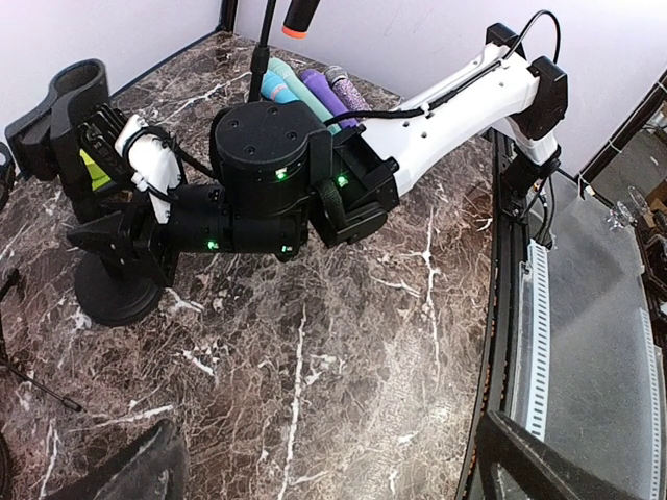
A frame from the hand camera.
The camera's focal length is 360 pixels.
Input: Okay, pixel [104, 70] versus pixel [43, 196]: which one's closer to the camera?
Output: Pixel [104, 70]
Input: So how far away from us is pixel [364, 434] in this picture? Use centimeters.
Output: 34.0 cm
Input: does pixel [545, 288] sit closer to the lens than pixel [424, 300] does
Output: No
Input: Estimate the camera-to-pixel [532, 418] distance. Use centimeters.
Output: 38.7 cm
